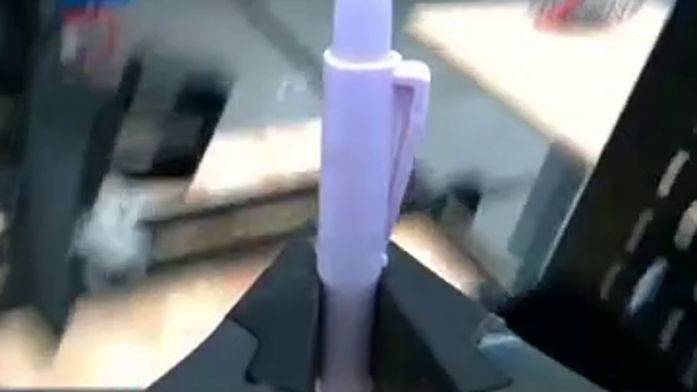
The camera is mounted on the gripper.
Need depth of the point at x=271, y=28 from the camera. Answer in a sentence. The point at x=271, y=28 appears at a camera distance of 3.03 meters.
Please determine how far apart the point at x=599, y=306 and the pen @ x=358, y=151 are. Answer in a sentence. Measured point to point, the point at x=599, y=306 and the pen @ x=358, y=151 are 0.19 meters apart.
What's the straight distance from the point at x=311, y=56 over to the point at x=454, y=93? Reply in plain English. Straight-line distance, the point at x=311, y=56 to the point at x=454, y=93: 0.66 meters.
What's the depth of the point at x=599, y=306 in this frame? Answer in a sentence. From the lens, the point at x=599, y=306 is about 0.24 meters away.
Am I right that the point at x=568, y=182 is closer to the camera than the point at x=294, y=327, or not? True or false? false
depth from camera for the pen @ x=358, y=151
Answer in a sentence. In camera coordinates, the pen @ x=358, y=151 has a depth of 0.08 meters.
